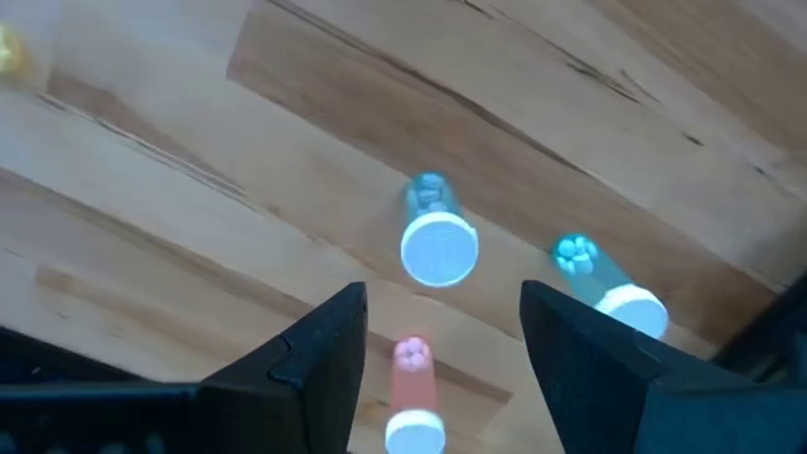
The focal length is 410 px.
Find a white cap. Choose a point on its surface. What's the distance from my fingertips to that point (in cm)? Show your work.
Where the fingertips would meet: pixel (450, 298), depth ~ 10.9 cm
White cap: pixel (441, 240), depth ~ 14.0 cm
Forward = object depth - fingertip depth = 14.0 - 10.9 = 3.1 cm
Right of the fingertips ~ 0.0 cm
Down from the fingertips ~ -1.5 cm
Straight-line distance = sqrt(forward**2 + right**2 + down**2) = sqrt(3.1**2 + 0.0**2 + (-1.5)**2) = 3.4 cm
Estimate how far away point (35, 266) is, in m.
0.207
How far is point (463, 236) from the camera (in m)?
0.139
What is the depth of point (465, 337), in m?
0.236
